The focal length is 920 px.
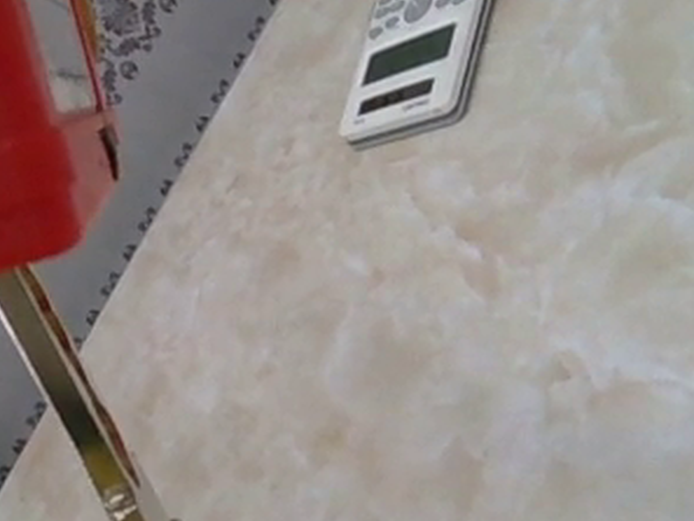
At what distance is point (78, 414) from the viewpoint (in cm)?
6.6

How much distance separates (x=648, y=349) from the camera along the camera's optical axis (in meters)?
0.338

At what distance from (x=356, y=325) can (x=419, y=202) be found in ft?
0.225

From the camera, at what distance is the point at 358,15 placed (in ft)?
1.921

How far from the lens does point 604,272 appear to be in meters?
0.368

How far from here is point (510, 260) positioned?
40.2 cm

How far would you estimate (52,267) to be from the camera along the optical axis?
2.270 feet

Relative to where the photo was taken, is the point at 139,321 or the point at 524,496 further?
the point at 139,321

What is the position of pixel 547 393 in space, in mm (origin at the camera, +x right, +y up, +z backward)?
(75, -51, -357)

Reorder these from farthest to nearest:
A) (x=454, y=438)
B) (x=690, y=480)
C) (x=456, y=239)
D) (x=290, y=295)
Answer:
(x=290, y=295)
(x=456, y=239)
(x=454, y=438)
(x=690, y=480)

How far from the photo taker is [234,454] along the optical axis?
46.1 cm

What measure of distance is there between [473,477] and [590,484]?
1.94 inches

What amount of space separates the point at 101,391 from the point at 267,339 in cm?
15.5

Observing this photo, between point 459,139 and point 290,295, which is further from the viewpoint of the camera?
point 290,295

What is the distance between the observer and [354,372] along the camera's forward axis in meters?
0.433

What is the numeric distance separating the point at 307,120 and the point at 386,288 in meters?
0.162

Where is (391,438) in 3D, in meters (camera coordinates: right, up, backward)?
(0.018, -0.077, -0.397)
